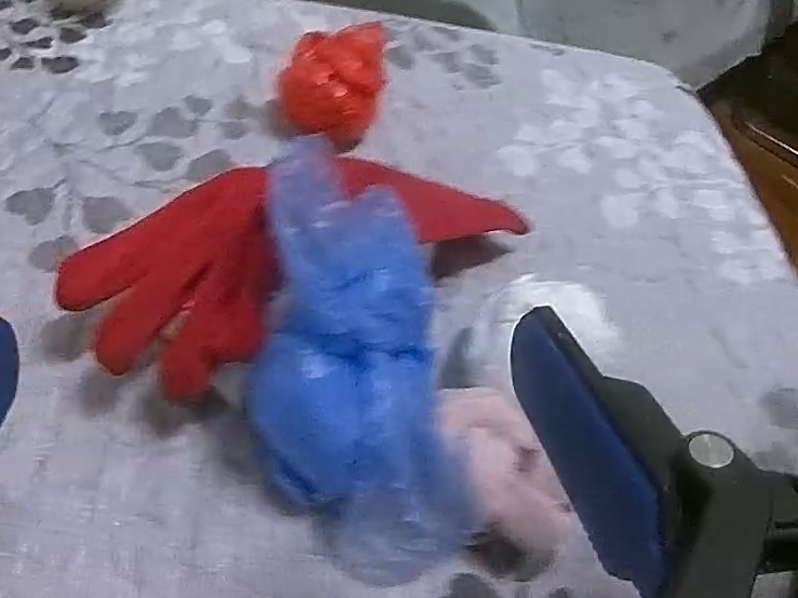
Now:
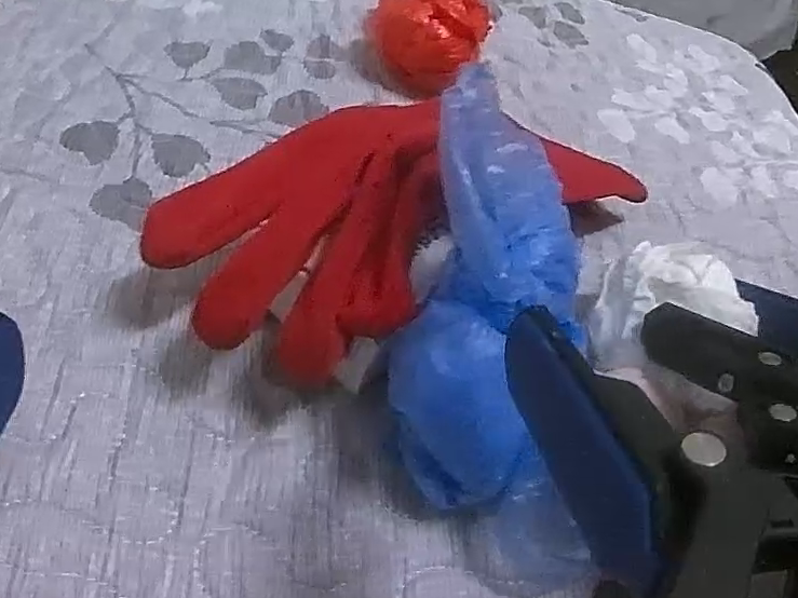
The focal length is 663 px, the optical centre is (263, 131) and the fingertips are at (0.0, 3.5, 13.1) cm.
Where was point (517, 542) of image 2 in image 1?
[364, 535]
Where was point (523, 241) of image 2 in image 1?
[355, 281]
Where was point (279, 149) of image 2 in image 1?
[171, 208]
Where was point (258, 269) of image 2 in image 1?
[140, 309]
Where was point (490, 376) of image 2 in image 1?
[320, 393]
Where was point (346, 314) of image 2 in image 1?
[212, 345]
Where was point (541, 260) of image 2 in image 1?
[377, 296]
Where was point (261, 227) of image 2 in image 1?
[144, 275]
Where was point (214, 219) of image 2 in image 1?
[110, 271]
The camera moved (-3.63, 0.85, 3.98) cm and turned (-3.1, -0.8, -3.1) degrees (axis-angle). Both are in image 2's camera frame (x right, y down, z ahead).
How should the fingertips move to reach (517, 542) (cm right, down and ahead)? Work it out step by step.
Match in image 1: (364, 535)
Lens distortion: too large to triangulate
Depth ≈ 13.5 cm
Right of the camera ≈ 6.4 cm
Down from the camera ≈ 10.4 cm
From the fingertips = (right, down, depth) − fingertips = (6.4, 10.4, 13.5) − (0.0, 3.5, 13.1) = (6.4, 6.9, 0.4) cm
Is that point where the fingertips would close? no
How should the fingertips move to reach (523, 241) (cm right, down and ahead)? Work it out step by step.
Match in image 1: (355, 281)
Lens distortion: too large to triangulate
Depth ≈ 15.2 cm
Right of the camera ≈ 6.4 cm
Down from the camera ≈ 2.7 cm
From the fingertips = (right, down, depth) − fingertips = (6.4, 2.7, 15.2) − (0.0, 3.5, 13.1) = (6.4, -0.8, 2.1) cm
Is that point where the fingertips would close? no
